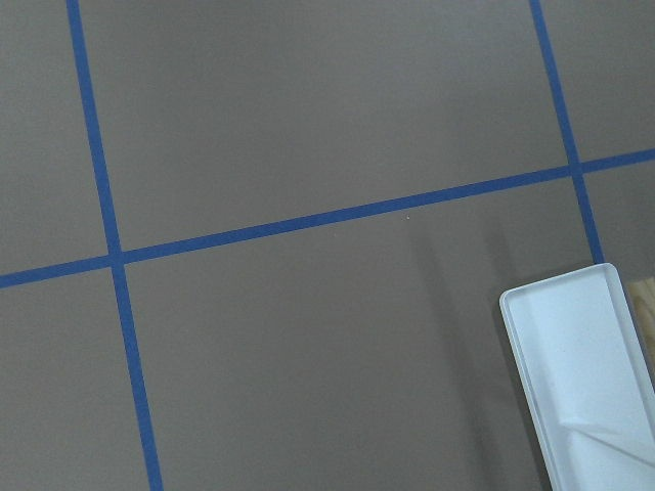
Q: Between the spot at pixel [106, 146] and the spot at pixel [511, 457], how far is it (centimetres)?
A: 42.4 cm.
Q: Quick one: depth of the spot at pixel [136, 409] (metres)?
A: 0.378 m.
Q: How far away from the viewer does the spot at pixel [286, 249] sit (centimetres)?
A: 39.7 cm.
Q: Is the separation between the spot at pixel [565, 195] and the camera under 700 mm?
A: Yes.
